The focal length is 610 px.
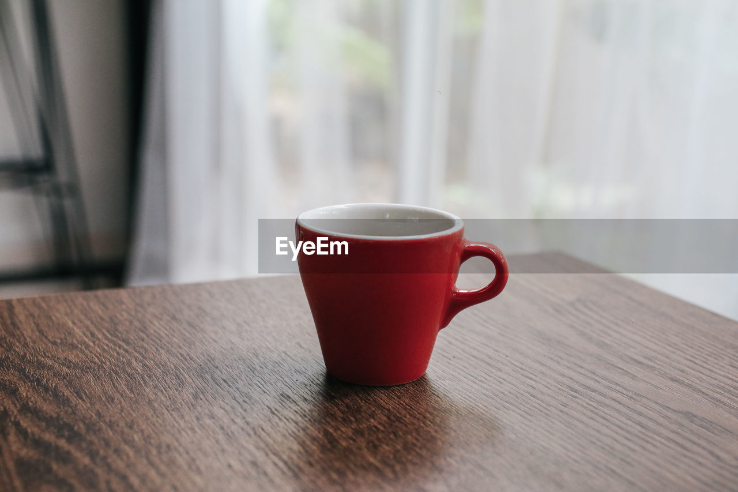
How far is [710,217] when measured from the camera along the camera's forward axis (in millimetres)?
944

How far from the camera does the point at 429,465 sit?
0.33 m

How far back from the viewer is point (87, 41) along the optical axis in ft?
6.64

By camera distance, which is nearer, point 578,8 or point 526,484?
point 526,484

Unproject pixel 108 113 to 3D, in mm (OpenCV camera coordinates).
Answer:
(-905, -461, 2121)

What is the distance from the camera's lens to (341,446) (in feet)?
1.14

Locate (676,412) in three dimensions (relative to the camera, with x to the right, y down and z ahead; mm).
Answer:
(199, 107, 395)

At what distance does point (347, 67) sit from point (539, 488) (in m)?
1.50

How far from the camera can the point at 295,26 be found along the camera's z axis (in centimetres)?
166

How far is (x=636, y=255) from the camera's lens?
1.05 m

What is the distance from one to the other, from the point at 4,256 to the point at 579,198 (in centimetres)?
183

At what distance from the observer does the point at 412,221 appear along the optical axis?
0.46 m

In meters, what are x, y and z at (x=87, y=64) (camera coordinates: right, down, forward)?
(-0.94, -0.61, 2.04)

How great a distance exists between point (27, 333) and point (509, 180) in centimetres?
105

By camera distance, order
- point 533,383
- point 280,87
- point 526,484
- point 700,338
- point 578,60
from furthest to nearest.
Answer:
point 280,87
point 578,60
point 700,338
point 533,383
point 526,484

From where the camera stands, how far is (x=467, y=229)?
143 centimetres

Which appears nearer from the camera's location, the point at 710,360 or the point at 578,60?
the point at 710,360

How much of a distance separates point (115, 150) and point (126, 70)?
0.92ft

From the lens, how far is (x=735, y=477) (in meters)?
0.33

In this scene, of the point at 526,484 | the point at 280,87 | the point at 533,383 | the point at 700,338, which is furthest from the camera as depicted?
the point at 280,87

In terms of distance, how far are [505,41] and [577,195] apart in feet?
1.25

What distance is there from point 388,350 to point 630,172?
0.79 m

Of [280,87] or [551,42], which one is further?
[280,87]
